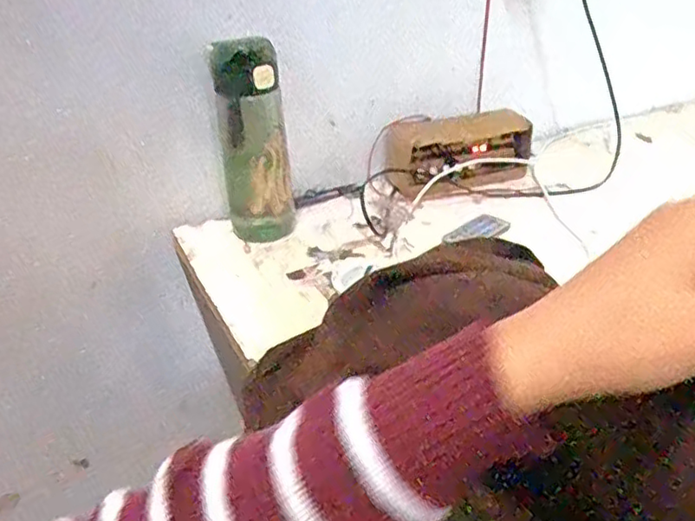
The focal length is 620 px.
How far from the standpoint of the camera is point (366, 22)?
72.2cm

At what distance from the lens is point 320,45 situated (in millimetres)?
688

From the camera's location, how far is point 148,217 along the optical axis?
0.702 m

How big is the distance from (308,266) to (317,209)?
0.129 metres

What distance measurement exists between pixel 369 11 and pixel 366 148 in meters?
0.191

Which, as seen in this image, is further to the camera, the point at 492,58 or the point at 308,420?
the point at 492,58

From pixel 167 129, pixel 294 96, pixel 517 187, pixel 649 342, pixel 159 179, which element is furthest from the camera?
pixel 517 187

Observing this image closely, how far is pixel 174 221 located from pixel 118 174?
0.155 metres

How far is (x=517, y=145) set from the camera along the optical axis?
2.702ft

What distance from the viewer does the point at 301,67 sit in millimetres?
690

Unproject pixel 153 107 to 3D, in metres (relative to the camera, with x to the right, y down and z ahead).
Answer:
(-0.164, -0.130, 0.528)

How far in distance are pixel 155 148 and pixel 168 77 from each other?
0.095 metres

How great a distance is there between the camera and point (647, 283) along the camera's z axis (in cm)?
21.0

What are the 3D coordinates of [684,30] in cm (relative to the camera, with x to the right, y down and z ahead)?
(56.1, -38.4, 103.8)

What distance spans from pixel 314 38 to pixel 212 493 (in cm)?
53.9

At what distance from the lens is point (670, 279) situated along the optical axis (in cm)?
20.8

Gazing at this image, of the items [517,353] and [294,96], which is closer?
[517,353]

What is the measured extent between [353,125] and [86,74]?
0.477 m

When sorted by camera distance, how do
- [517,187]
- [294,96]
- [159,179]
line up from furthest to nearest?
[517,187]
[294,96]
[159,179]

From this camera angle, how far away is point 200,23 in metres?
0.516

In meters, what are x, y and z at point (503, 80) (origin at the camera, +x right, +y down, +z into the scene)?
(0.222, -0.258, 0.888)

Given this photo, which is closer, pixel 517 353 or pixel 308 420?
pixel 517 353

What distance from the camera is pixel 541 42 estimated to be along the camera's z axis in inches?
34.91
